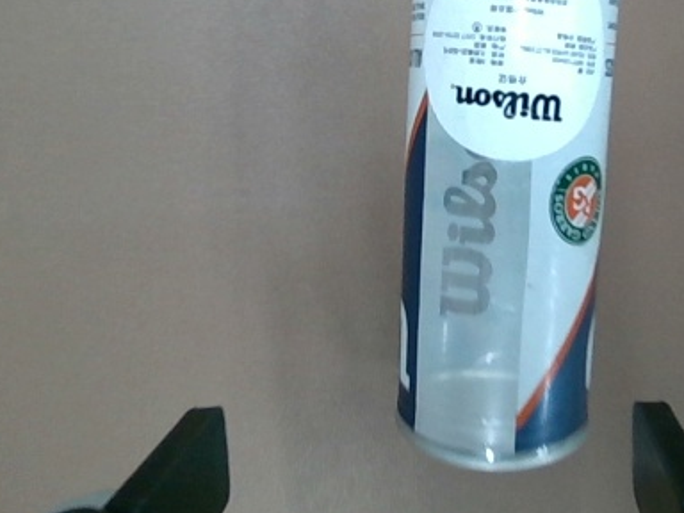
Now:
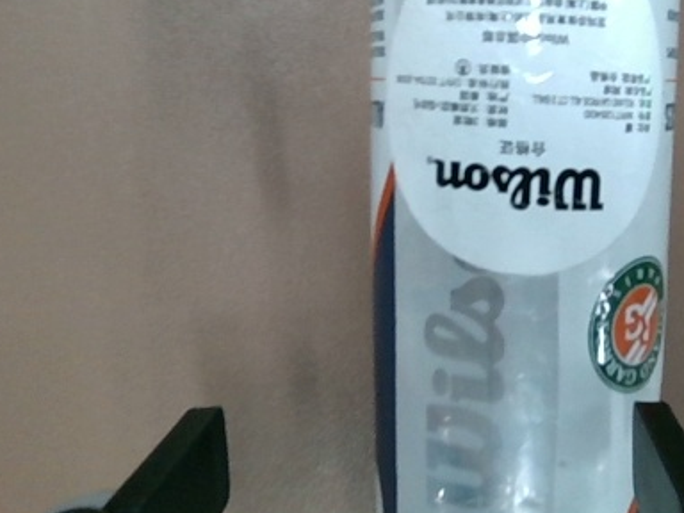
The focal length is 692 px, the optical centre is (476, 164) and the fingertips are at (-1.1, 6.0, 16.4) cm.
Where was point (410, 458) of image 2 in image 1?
[429, 284]
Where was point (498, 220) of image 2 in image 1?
[495, 125]
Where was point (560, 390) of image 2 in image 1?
[530, 237]
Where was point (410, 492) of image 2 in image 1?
[428, 307]
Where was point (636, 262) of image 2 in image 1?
[582, 159]
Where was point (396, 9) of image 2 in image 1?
out of view
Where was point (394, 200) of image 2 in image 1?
[427, 113]
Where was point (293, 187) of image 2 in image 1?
[346, 116]
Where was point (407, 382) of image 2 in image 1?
[430, 233]
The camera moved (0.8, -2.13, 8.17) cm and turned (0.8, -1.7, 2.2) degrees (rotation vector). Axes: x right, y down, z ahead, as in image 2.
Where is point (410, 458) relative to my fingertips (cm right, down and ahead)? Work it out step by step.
Match in image 1: (429, 284)
Lens distortion: small
With the camera's turn undone = (429, 284) rotated by (-0.8, 1.7, -2.2) degrees = (454, 295)
Shift in y = 295 - 458 = -163 px
Pixels from centre = 295 - 164 = 131 px
Depth = (focal length * move down - pixels from centre * move ahead) / shift = (692 * (-2.13) - 131 * 8.17) / (-163) = (-1473.96 - 1070.27) / (-163) = -2544.23 / (-163) = 15.6 cm
Right of the camera = (x - centre x) * depth / focal length = (410 - 476) * 15.6 / 692 = -1.5 cm
Down from the camera = (y - centre y) * depth / focal length = (458 - 164) * 15.6 / 692 = 6.6 cm
From the fingertips = (right, down, depth) - fingertips = (-1.5, 6.6, 15.6) - (-1.1, 6.0, 16.4) = (-0.4, 0.6, -0.8) cm
Would closing now pinch that exact spot? yes
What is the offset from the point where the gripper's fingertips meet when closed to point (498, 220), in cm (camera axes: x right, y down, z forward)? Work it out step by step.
Match in image 1: (495, 125)
Lens distortion: small
With the camera's turn undone = (495, 125) rotated by (-0.8, 1.7, -2.2) degrees = (514, 134)
Shift in y = 134 - 220 = -86 px
Pixels from centre = 134 - 164 = -30 px
Depth = (focal length * move down - pixels from centre * move ahead) / shift = (692 * (-2.13) - (-30) * 8.17) / (-86) = (-1473.96 - (-245.1)) / (-86) = -1228.86 / (-86) = 14.3 cm
Right of the camera = (x - centre x) * depth / focal length = (498 - 476) * 14.3 / 692 = 0.5 cm
Down from the camera = (y - centre y) * depth / focal length = (220 - 164) * 14.3 / 692 = 1.2 cm
From the fingertips = (right, down, depth) - fingertips = (0.5, 1.2, 14.3) - (-1.1, 6.0, 16.4) = (1.6, -4.8, -2.1) cm
Would closing now pinch that exact spot? no
